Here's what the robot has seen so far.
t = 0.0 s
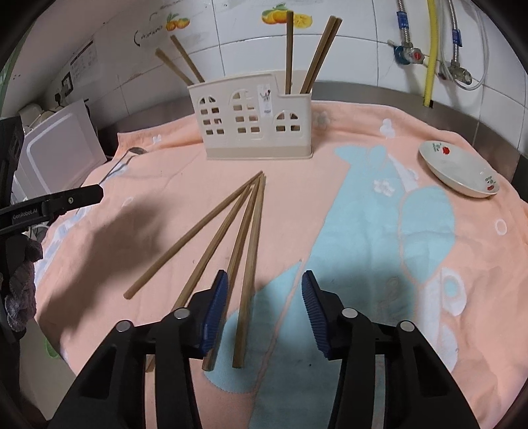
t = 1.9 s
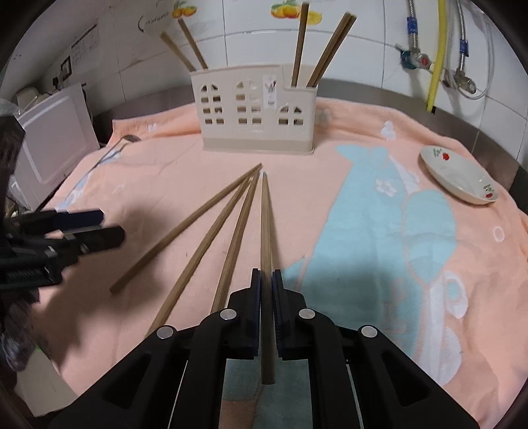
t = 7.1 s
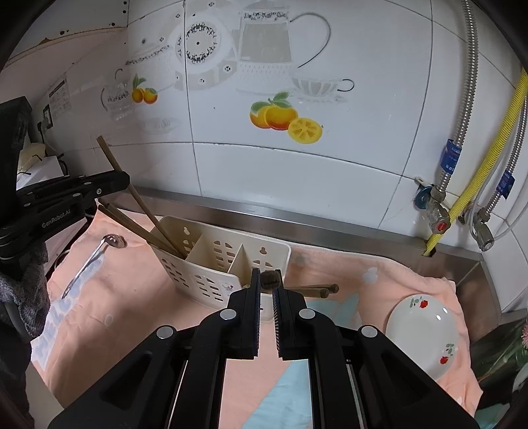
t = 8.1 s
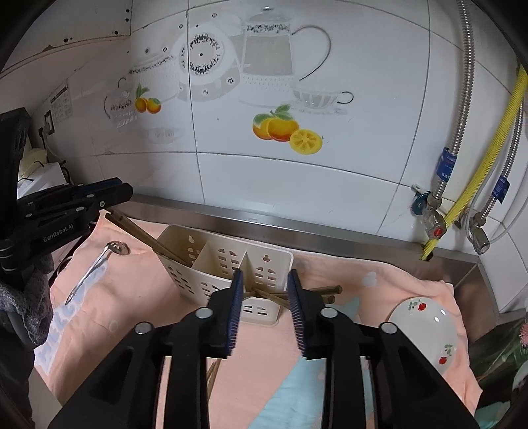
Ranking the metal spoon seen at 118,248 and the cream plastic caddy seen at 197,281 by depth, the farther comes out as the metal spoon.
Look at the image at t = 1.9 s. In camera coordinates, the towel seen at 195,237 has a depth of 18.8 cm.
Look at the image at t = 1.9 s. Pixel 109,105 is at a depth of 41.1 cm.
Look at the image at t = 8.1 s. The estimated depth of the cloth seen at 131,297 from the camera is 33.6 cm.
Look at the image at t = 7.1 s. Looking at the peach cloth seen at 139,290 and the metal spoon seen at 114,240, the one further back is the metal spoon.
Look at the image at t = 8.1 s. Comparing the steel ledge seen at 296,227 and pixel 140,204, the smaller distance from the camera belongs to the steel ledge seen at 296,227.
